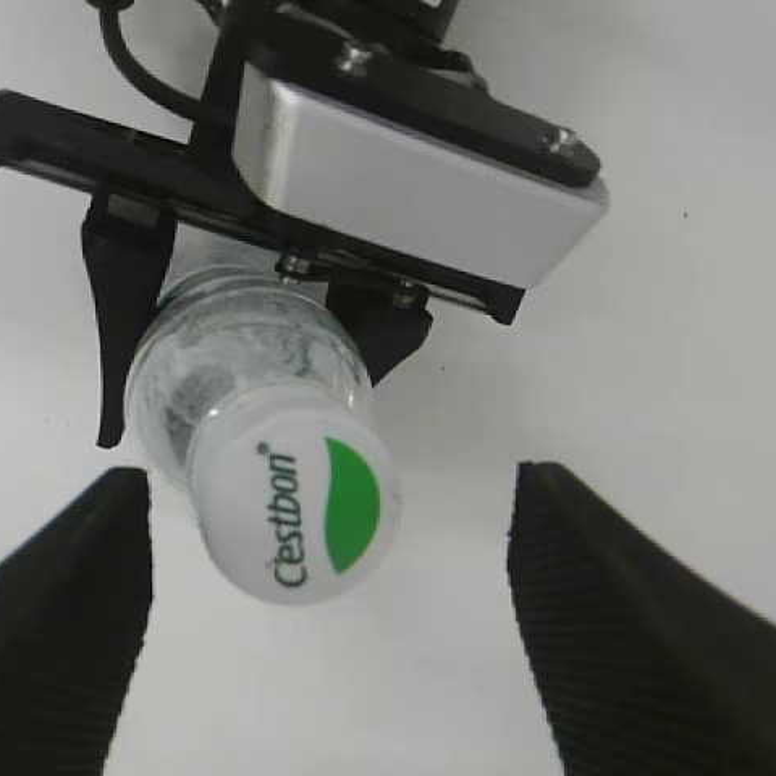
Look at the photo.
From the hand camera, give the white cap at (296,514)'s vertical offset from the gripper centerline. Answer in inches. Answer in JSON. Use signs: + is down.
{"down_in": -0.3}
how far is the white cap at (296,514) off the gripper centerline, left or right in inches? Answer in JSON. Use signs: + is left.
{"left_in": 0.2}
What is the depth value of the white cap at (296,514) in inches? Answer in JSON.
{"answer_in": 4.4}
